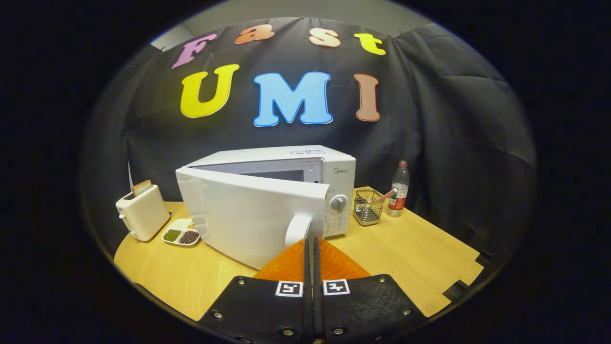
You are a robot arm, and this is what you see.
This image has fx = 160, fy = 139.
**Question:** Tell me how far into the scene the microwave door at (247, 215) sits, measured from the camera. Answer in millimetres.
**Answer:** Approx. 183 mm

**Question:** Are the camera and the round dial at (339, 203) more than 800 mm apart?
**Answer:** No

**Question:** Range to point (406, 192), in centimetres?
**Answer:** Approx. 45.2 cm

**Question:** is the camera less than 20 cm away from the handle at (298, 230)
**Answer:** Yes

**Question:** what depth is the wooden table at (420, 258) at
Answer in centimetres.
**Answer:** Approx. 26.9 cm

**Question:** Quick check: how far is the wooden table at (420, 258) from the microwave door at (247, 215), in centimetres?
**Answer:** Approx. 41.3 cm

